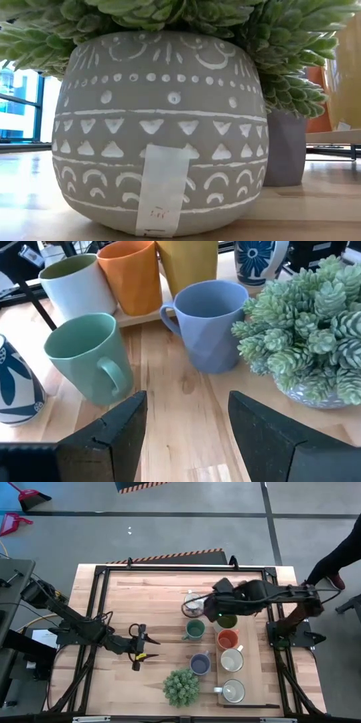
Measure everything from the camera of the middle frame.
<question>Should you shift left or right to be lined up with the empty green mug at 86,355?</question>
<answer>left</answer>
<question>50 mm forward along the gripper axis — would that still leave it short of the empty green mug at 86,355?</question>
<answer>yes</answer>
